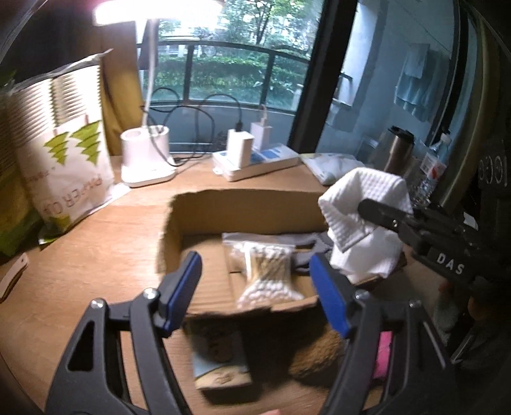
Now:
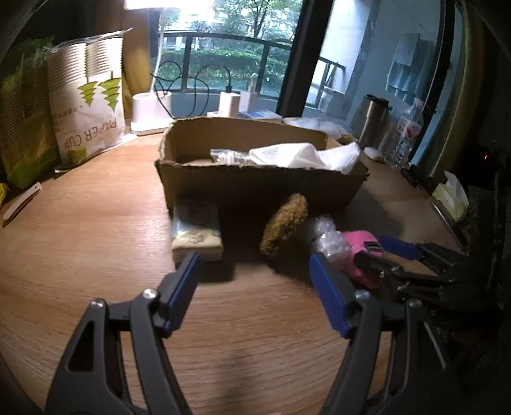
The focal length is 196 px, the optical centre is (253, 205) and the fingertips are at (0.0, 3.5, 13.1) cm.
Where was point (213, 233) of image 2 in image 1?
[240, 370]
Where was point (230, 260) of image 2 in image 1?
[256, 384]
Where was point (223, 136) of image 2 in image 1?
[237, 213]
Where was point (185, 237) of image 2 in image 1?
[210, 378]
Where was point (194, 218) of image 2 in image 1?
[216, 353]
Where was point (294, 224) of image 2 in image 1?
[329, 360]
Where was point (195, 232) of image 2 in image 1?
[221, 371]
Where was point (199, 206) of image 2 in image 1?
[219, 336]
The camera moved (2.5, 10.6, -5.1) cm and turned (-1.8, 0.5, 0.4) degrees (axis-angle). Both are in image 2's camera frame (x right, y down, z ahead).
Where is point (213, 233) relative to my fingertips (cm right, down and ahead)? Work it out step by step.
Match in image 1: (240, 370)
Lens distortion: too large to triangulate
Depth by eye ≈ 17.2 cm
Right of the camera = (x − centre x) × depth / focal length = (213 − 253) × 17.2 / 196 = -3.5 cm
Down from the camera = (y − centre y) × depth / focal length = (233 − 205) × 17.2 / 196 = 2.5 cm
Offset = (right, down, depth) − fingertips = (-3.5, 2.5, 17.2) − (0.0, 3.5, 13.1) = (-3.5, -1.0, 4.1) cm
Would closing now pinch that exact spot? no
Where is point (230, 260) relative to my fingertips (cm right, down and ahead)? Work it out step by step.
Match in image 1: (256, 384)
Lens distortion: too large to triangulate
Depth by eye ≈ 18.3 cm
Right of the camera ≈ -2.2 cm
Down from the camera ≈ 5.3 cm
Offset = (right, down, depth) − fingertips = (-2.2, 5.3, 18.3) − (0.0, 3.5, 13.1) = (-2.2, 1.8, 5.2) cm
Would closing now pinch that exact spot? no
